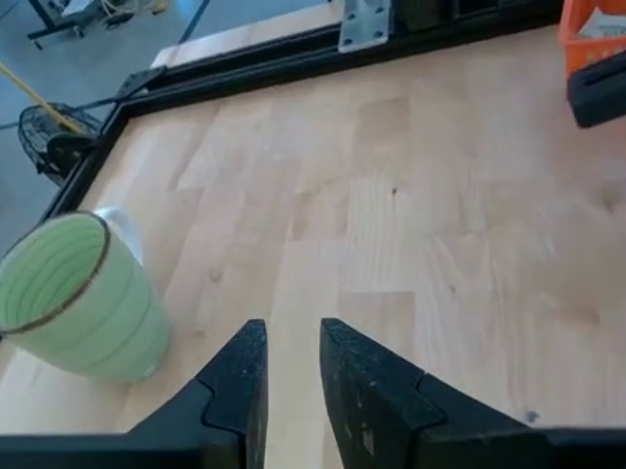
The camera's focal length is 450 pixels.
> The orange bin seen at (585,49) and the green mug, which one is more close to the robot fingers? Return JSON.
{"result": "green mug"}
